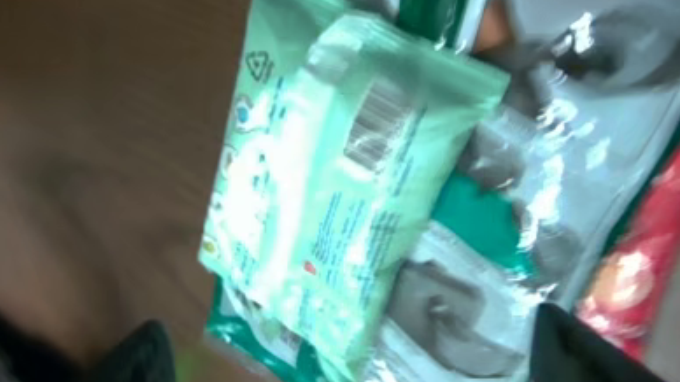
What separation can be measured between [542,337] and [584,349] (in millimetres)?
12

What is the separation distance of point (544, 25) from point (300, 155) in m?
0.079

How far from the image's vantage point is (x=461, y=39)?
0.150m

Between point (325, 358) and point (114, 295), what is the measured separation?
7.00 inches

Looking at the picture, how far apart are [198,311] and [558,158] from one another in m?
0.211

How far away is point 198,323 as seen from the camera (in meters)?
0.302

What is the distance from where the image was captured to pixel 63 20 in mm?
259

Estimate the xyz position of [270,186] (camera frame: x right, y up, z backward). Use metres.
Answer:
(-0.023, 0.002, -0.188)

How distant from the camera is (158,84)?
0.243 m

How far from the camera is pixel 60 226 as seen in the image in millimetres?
340

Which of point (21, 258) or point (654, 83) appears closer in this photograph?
point (654, 83)

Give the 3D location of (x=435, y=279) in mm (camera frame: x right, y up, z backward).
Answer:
(31, -29, -188)

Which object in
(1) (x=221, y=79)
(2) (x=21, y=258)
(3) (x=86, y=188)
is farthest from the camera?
(2) (x=21, y=258)

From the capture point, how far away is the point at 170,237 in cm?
28.5

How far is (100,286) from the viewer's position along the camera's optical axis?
13.52 inches

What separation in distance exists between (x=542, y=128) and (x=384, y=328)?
101 mm

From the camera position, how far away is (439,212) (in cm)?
17.6

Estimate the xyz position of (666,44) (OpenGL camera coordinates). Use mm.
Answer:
(73, 33, -124)

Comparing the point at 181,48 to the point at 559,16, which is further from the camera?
the point at 181,48

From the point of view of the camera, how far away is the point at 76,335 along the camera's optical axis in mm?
389

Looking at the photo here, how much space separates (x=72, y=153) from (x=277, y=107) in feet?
0.577

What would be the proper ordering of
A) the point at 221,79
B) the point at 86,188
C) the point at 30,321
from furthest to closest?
the point at 30,321 > the point at 86,188 > the point at 221,79

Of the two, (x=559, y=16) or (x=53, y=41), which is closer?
(x=559, y=16)
